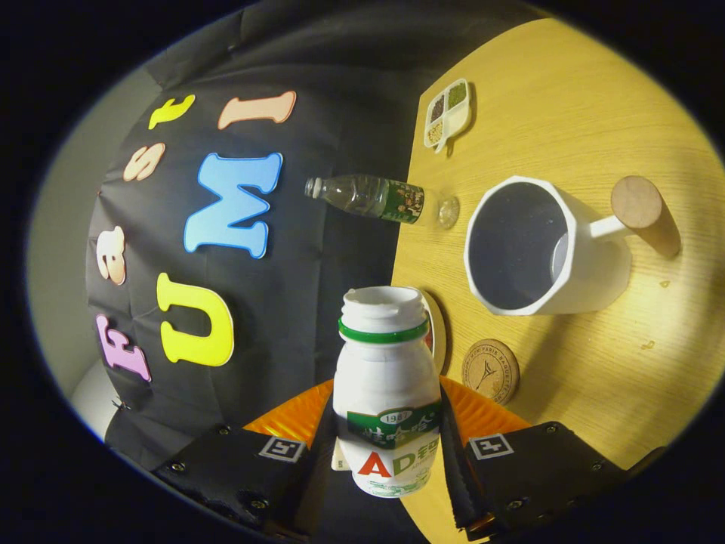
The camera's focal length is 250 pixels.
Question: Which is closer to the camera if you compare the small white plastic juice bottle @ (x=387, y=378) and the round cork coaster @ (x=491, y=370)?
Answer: Out of the small white plastic juice bottle @ (x=387, y=378) and the round cork coaster @ (x=491, y=370), closest to the camera is the small white plastic juice bottle.

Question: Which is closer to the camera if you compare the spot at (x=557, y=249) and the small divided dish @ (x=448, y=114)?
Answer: Out of the spot at (x=557, y=249) and the small divided dish @ (x=448, y=114), closest to the camera is the spot at (x=557, y=249).

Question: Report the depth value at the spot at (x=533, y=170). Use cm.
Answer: From the lens, the spot at (x=533, y=170) is about 18.9 centimeters away.

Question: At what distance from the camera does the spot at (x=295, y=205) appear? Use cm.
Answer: Relative to the camera, the spot at (x=295, y=205) sits at a depth of 66.6 centimeters.

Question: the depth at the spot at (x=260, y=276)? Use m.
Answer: The camera is separated from the spot at (x=260, y=276) by 0.670 meters.

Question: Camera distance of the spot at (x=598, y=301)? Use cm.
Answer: The spot at (x=598, y=301) appears at a camera distance of 9.0 centimeters.

